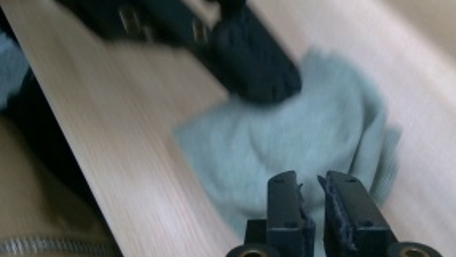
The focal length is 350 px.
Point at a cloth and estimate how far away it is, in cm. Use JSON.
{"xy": [318, 133], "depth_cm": 12.1}
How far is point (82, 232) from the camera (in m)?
0.19
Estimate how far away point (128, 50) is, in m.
0.19
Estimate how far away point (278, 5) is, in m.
0.19
